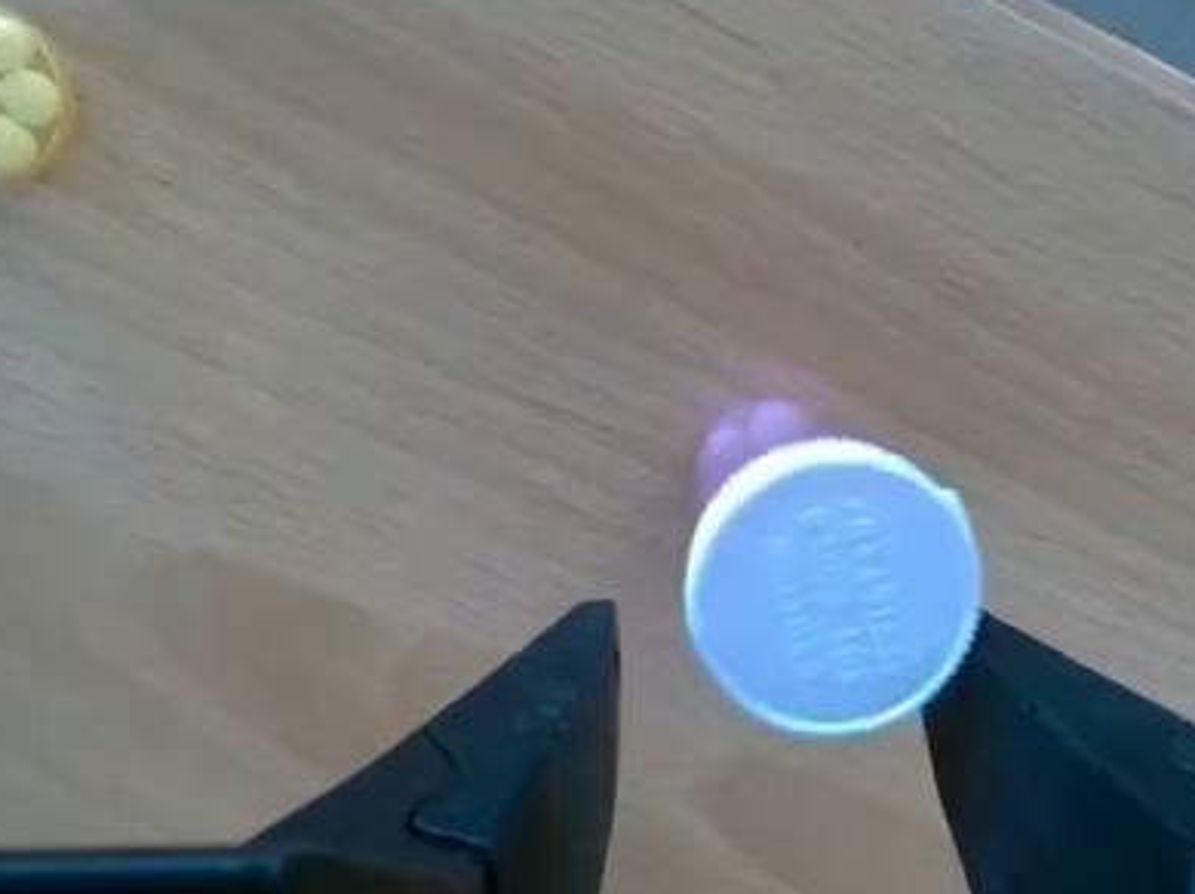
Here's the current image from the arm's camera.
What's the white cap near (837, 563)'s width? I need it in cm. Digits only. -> 2.7
